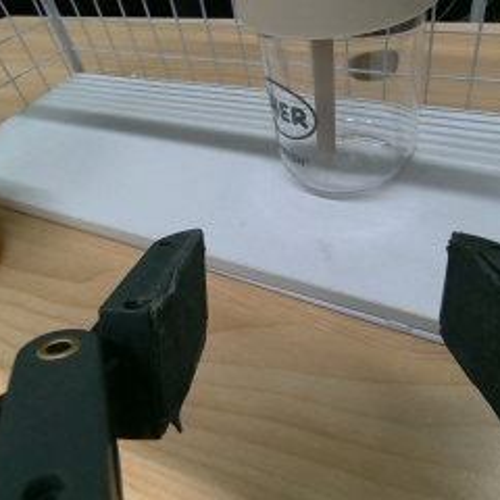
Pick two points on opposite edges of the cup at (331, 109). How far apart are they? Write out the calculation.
Real size ≈ 6.6 cm
Edge pixels: (274, 117), (419, 99)
Size in the image = √((419 − 274)² + (117 − 99)²) = 146 px
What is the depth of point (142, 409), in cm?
7.4
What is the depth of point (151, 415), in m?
0.07
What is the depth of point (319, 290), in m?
0.20
